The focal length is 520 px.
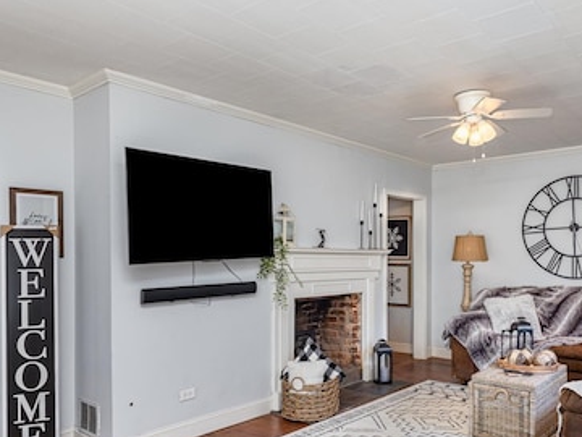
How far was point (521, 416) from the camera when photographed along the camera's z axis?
128 inches

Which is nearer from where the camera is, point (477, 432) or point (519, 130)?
point (477, 432)

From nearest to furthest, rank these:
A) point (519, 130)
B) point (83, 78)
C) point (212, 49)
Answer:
point (212, 49) < point (83, 78) < point (519, 130)

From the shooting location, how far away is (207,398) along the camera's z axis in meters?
3.90

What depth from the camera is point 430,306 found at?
6374 mm

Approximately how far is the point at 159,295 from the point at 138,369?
506 mm

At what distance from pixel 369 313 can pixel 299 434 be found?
6.41ft

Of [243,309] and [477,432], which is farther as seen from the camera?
[243,309]

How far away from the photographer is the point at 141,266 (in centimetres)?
367

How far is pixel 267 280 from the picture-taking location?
4.39m

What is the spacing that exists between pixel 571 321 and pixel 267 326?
117 inches

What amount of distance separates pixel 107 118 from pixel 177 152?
0.50 metres

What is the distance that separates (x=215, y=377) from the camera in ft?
13.0

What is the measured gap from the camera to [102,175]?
3590 mm

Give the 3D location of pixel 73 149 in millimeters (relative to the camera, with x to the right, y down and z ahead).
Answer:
(-1465, -456, 3877)

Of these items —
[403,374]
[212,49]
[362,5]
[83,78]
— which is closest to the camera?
[362,5]

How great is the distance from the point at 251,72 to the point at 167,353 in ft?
6.47

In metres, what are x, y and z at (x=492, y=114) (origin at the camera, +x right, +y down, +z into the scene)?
(1.28, -0.66, 3.22)

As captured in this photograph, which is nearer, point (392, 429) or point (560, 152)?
point (392, 429)

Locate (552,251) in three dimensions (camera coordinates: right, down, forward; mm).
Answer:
(2875, 360, 5420)

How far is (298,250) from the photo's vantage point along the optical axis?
4.55m

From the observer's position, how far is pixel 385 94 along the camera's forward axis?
12.2 ft

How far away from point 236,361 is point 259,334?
0.98ft
